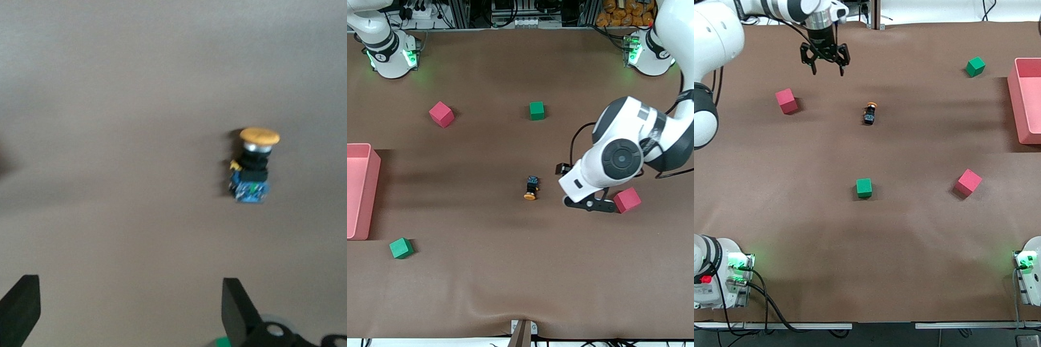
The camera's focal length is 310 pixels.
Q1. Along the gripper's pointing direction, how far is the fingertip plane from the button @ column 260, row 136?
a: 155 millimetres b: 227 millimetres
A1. a

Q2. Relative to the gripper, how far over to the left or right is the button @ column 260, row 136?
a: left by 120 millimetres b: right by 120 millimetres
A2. b

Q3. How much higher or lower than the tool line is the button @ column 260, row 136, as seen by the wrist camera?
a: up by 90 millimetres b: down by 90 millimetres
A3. a

